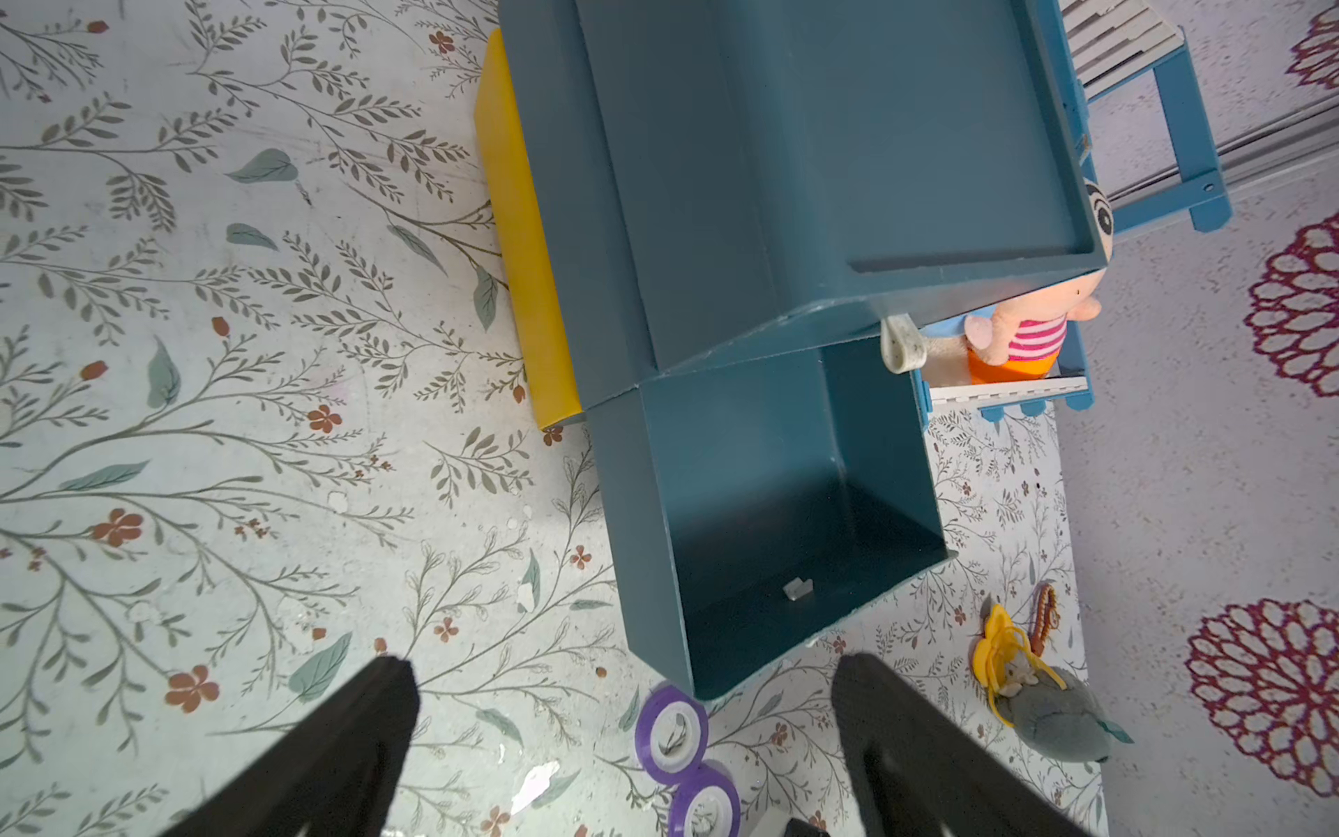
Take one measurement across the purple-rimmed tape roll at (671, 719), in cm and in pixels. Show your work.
True size ≈ 5.4 cm
Edges: (638, 715), (702, 759)
Apparent size = √((702 - 638)² + (759 - 715)²) = 78 px
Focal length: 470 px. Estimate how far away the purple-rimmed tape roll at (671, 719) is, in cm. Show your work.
Depth = focal length × true size / apparent size = 470 × 5.4 / 78 = 32.5 cm
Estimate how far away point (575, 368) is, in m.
0.229
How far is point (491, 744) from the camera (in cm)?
26.4
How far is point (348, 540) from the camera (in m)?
0.247
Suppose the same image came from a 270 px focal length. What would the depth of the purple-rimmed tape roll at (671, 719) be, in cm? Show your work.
Depth = focal length × true size / apparent size = 270 × 5.4 / 78 = 18.7 cm
